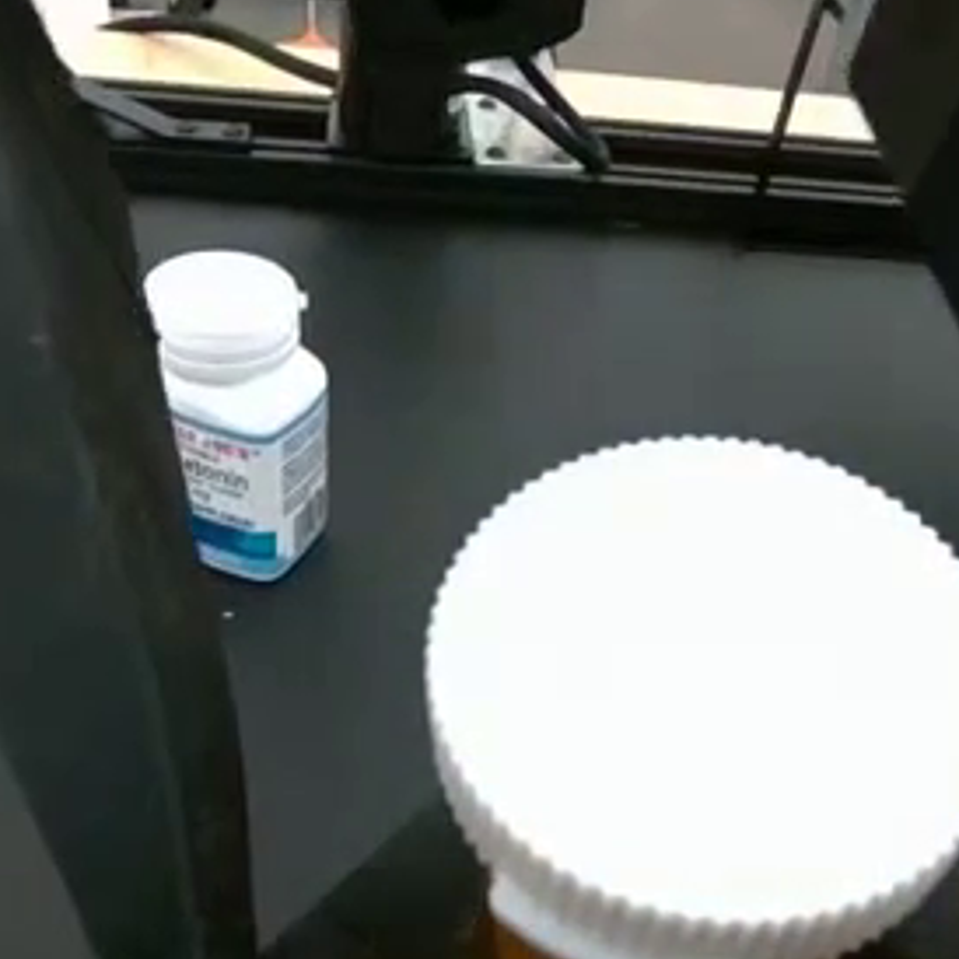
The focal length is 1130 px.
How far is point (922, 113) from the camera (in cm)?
8.1
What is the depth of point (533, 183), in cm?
50.3
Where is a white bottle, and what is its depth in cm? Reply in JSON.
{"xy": [246, 379], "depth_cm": 29.2}
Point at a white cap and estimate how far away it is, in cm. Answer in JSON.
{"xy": [722, 673], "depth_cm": 5.3}
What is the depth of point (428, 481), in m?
0.377
